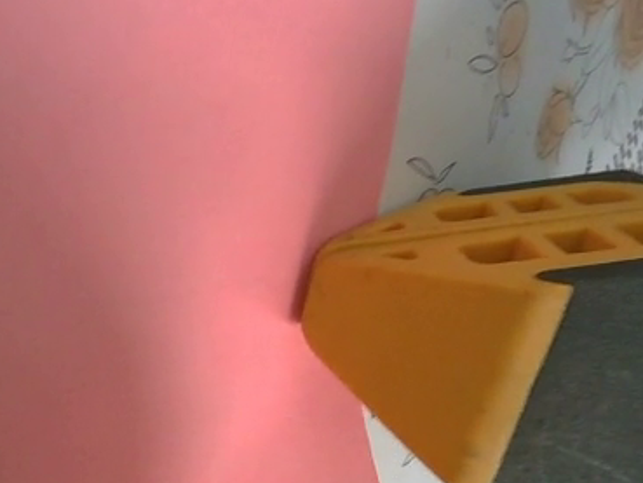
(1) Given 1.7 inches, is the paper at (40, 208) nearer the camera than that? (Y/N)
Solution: N
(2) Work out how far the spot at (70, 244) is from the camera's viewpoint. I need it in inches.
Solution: 3.1 inches
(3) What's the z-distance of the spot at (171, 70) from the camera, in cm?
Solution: 8.3 centimeters
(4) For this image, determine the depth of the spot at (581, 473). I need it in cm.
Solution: 10.2 centimeters
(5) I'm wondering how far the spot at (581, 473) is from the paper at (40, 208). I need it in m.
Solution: 0.084 meters
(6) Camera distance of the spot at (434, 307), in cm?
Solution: 9.9 centimeters
